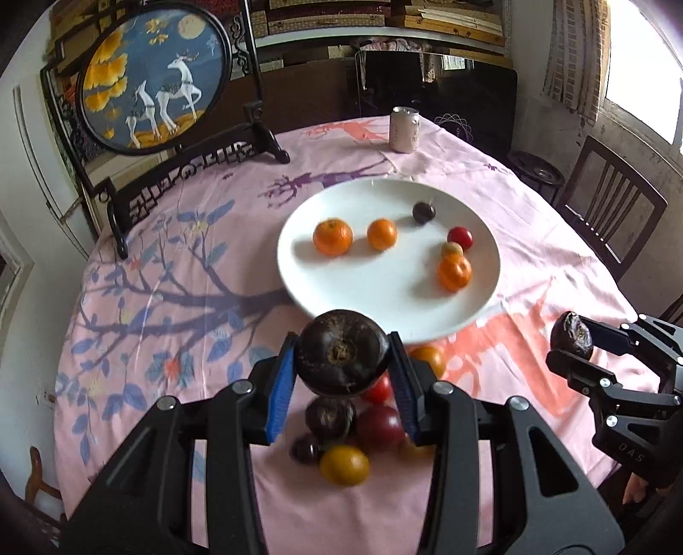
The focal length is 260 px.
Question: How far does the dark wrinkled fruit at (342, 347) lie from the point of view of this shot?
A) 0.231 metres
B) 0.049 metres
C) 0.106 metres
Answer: C) 0.106 metres

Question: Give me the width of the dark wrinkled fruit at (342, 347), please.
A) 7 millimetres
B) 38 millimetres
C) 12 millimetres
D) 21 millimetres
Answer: B) 38 millimetres

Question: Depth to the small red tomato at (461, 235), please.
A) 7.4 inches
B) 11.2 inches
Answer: B) 11.2 inches

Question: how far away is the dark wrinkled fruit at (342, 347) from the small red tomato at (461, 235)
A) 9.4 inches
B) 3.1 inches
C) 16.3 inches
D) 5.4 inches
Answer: A) 9.4 inches

